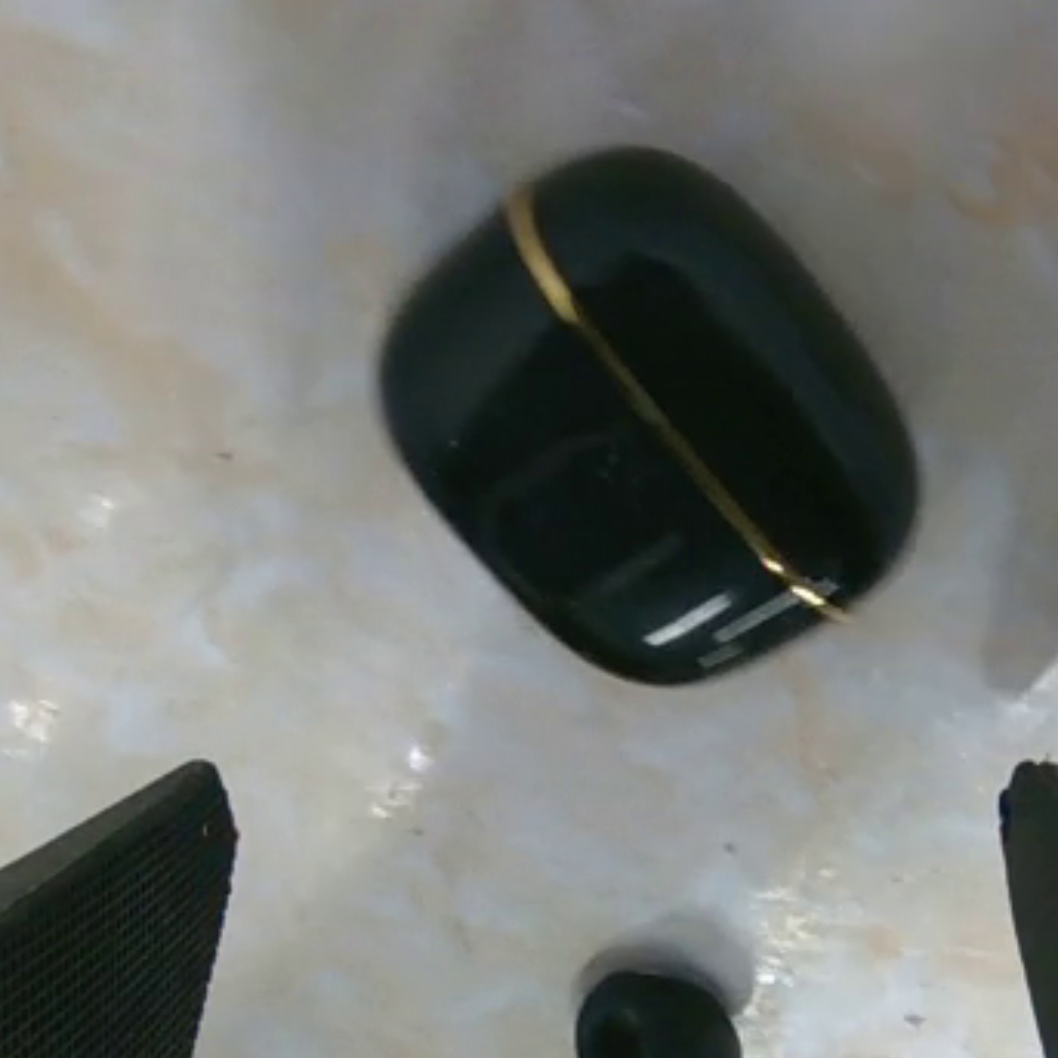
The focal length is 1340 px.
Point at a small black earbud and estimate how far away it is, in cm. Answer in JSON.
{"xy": [655, 1025], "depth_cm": 19.3}
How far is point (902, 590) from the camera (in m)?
0.154
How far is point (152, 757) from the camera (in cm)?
19.6
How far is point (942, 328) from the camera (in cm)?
13.6
